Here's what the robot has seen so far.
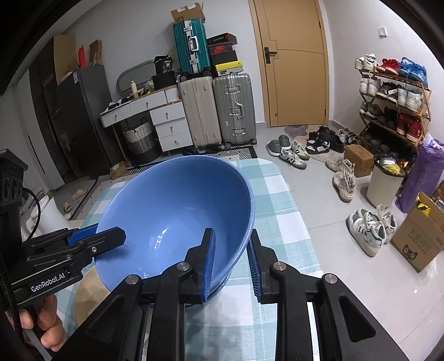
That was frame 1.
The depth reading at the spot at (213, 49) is 1.3 m.
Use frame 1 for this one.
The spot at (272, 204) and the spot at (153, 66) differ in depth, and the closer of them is the spot at (272, 204).
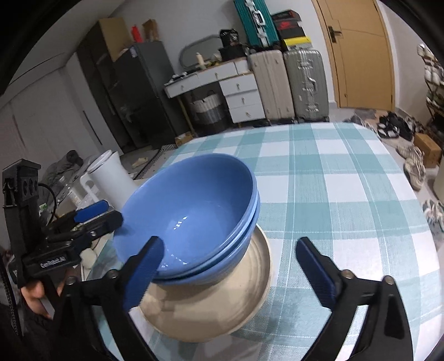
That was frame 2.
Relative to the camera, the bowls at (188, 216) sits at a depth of 0.3 m.
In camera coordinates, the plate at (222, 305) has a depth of 0.2 m.
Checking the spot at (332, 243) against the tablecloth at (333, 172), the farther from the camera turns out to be the tablecloth at (333, 172).
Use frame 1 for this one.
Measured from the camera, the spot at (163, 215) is 0.2 m away.
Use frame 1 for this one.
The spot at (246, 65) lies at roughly 1.8 m from the camera.
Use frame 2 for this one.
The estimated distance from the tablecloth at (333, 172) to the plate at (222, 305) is 0.3 m.
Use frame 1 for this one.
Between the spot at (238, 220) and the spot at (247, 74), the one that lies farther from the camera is the spot at (247, 74).
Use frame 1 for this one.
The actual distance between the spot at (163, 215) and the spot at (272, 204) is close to 0.3 m.
